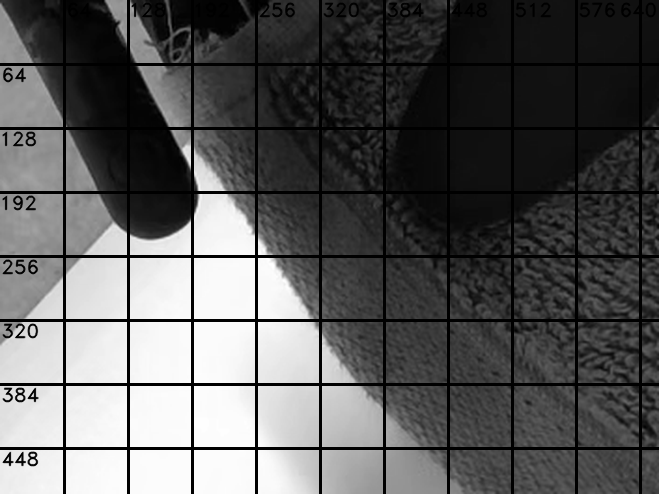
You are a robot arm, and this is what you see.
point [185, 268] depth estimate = 43 cm.
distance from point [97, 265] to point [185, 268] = 14 cm.
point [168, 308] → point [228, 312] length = 6 cm.
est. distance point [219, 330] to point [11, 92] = 30 cm.
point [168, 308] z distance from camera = 41 cm.
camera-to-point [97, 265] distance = 55 cm.
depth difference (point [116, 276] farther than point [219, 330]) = 15 cm.
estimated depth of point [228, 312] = 36 cm.
